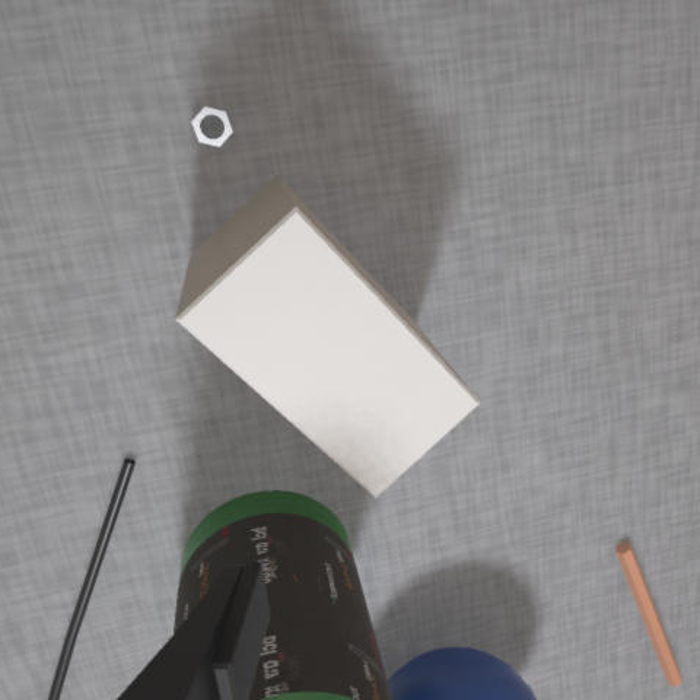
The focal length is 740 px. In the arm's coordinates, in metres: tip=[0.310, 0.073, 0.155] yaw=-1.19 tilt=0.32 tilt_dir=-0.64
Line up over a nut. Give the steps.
Nut: pixel (203, 136)
Where the gripper would land: (400, 386)
Error right in the image ≈ -0.041 m
Error up in the image ≈ 0.054 m
Image right, in the arm's axes = (cos(yaw), sin(yaw)) = (cos(-1.19), sin(-1.19)) = (0.372, -0.928)
Image up, in the arm's axes = (-sin(yaw), cos(yaw)) = (0.928, 0.372)
Move = error right × image right + error up × image up = -0.041 × (0.372, -0.928) + 0.054 × (0.928, 0.372) = (0.035, 0.058) m
New position = tip + move = (0.310, 0.073) + (0.035, 0.058) = (0.345, 0.131) m
Length of the move = √(0.035² + 0.058²) = 0.068 m
Lined up already (within 0.02 m)? 0.068 ≥ 0.02, so no
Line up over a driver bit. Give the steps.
Driver bit: pixel (648, 613)
Where the gripper would land: (400, 386)
Error right in the image ≈ 0.115 m
Error up in the image ≈ -0.137 m
Image right, in the arm's axes = (cos(yaw), sin(yaw)) = (cos(-1.19), sin(-1.19)) = (0.372, -0.928)
Image up, in the arm's axes = (-sin(yaw), cos(yaw)) = (0.928, 0.372)
Move = error right × image right + error up × image up = 0.115 × (0.372, -0.928) + (-0.137) × (0.928, 0.372) = (-0.084, -0.158) m
New position = tip + move = (0.310, 0.073) + (-0.084, -0.158) = (0.226, -0.085) m
Length of the move = √((-0.084)² + (-0.158)²) = 0.179 m
Lined up already (within 0.02 m)? 0.179 ≥ 0.02, so no
